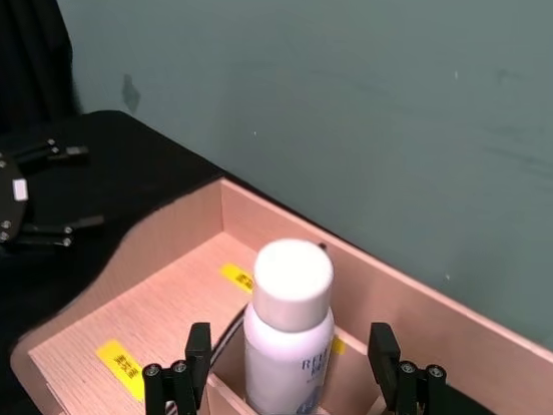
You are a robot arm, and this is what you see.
Is the separation between the spot at x=430, y=76 and the camera under 54 centimetres?
yes
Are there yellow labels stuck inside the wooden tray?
Yes, there are yellow labels inside the tray.
What's the length of the vector from the spot at x=430, y=76 to the facial cleanser at x=290, y=331? Report lengths in centimeters. Leave out the unit.
26.9
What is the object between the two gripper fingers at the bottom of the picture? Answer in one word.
Bottle
From where the camera stands, is the spot at x=441, y=144 or the spot at x=418, y=270 closer?
spot at x=441, y=144
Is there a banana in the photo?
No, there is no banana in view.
Who is nearer to the camera, the spot at x=537, y=52 or the facial cleanser at x=290, y=331?
facial cleanser at x=290, y=331
